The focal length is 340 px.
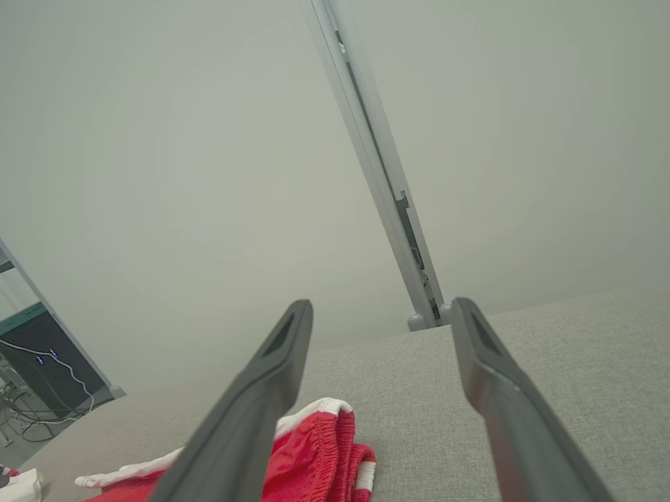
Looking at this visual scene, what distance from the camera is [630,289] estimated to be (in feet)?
1.162

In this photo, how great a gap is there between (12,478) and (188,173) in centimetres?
53.8

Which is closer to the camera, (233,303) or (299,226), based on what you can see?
(299,226)

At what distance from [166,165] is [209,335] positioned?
1.363 ft

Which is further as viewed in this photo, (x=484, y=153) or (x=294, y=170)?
(x=294, y=170)

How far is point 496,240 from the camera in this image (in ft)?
2.067

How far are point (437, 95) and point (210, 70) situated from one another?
16.26 inches

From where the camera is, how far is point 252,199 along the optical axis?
729 mm

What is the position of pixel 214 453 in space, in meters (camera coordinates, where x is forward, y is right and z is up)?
(0.062, -0.020, -0.035)

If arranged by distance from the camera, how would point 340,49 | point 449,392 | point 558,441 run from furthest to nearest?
1. point 340,49
2. point 449,392
3. point 558,441

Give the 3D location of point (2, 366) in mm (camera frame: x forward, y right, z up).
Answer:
(1627, -1453, -506)

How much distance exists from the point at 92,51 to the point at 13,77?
0.724 ft

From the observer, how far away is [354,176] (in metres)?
0.655

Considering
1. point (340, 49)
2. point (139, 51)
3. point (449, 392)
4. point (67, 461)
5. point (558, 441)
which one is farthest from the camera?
point (139, 51)

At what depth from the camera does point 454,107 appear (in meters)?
0.566

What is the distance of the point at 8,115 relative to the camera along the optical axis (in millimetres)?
808

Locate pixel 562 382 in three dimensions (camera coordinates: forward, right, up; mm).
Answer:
(269, 191, -111)

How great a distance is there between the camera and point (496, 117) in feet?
1.813

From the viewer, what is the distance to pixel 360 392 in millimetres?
366

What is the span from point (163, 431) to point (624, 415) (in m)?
0.494

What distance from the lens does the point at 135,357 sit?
3.302ft

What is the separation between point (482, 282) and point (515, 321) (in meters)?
0.296

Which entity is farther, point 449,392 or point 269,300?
point 269,300
